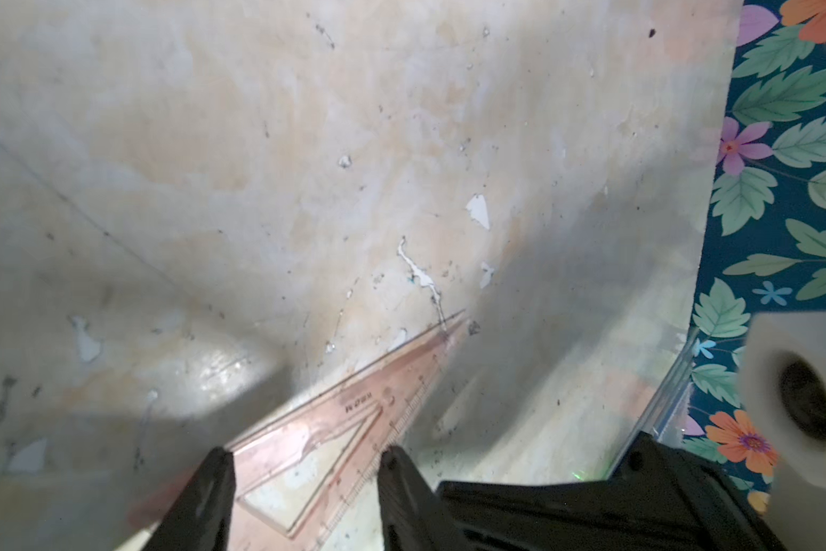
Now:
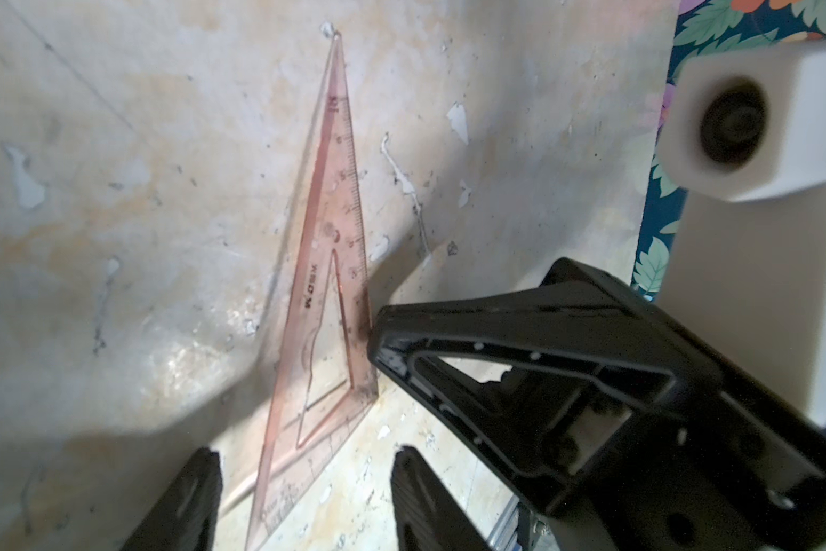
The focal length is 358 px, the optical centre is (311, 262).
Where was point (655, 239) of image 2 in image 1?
[717, 280]
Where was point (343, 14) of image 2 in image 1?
[360, 145]
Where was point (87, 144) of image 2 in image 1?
[134, 303]
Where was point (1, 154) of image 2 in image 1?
[68, 323]
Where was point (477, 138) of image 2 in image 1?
[499, 220]
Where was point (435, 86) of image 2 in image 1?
[453, 184]
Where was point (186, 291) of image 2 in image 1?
[214, 408]
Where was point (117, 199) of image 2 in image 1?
[157, 341]
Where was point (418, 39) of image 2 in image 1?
[435, 147]
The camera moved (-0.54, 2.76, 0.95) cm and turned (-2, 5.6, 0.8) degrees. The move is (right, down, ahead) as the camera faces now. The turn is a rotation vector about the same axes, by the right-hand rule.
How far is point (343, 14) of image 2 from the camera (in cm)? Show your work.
In image 1: (360, 145)
Lens distortion: small, but non-square pixels can throw off triangulation
Depth: about 10.1 cm
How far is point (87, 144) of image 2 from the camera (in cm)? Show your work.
In image 1: (134, 303)
Lens distortion: small
Corrected for the turn = (134, 303) rotated by (2, -5.6, -0.8) degrees = (89, 295)
Shift in y = 295 - 144 = 151 px
Pixels from centre = 295 - 262 = 33 px
Depth = (focal length * move down - pixels from centre * move ahead) / shift = (358 * 2.76 - 33 * 0.95) / 151 = (988.08 - 31.35) / 151 = 956.73 / 151 = 6.3 cm
